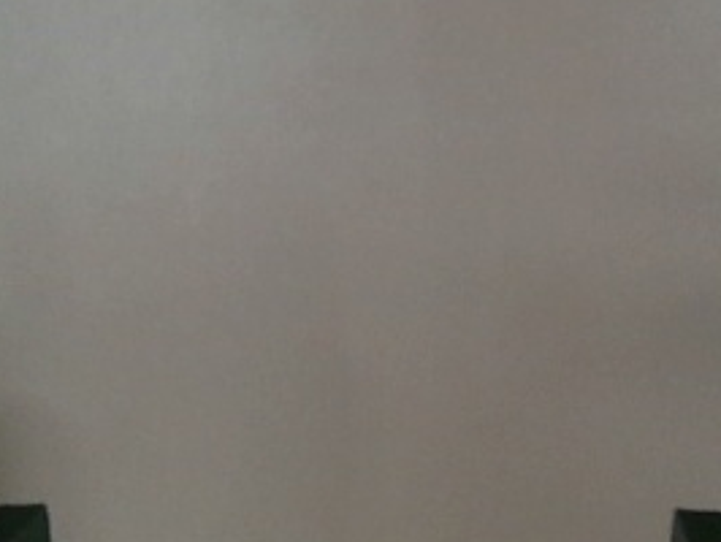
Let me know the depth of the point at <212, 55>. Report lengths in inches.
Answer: 24.9 in
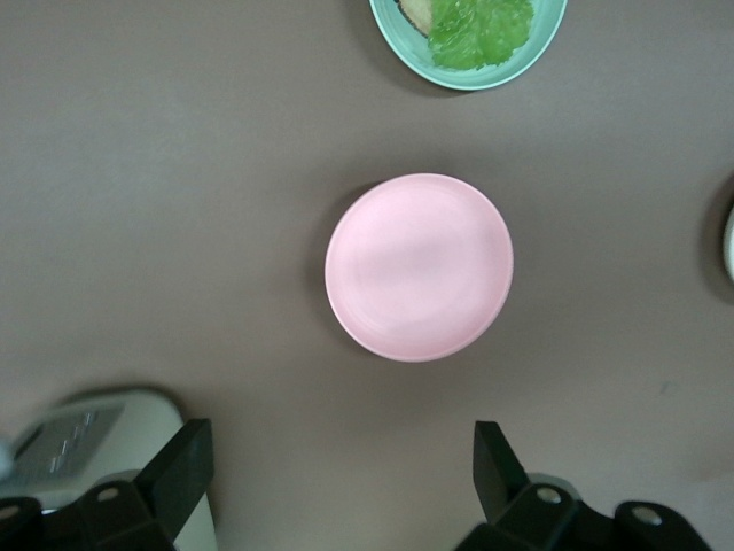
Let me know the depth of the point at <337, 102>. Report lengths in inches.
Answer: 16.9 in
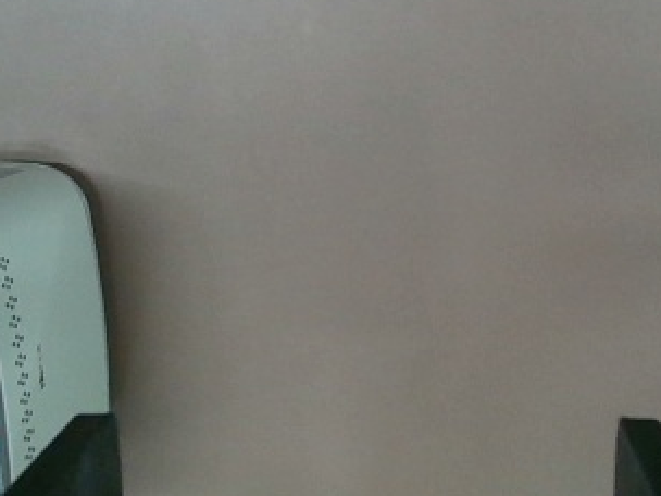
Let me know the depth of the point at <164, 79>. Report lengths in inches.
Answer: 26.3 in
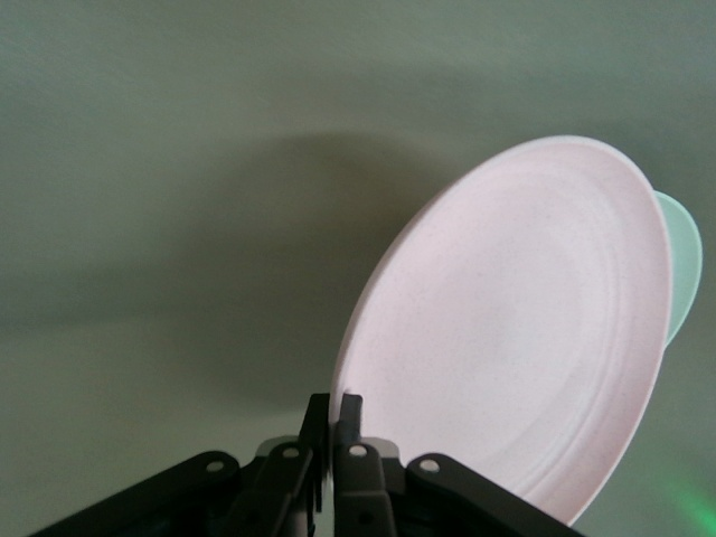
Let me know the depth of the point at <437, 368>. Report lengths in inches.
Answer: 7.1 in
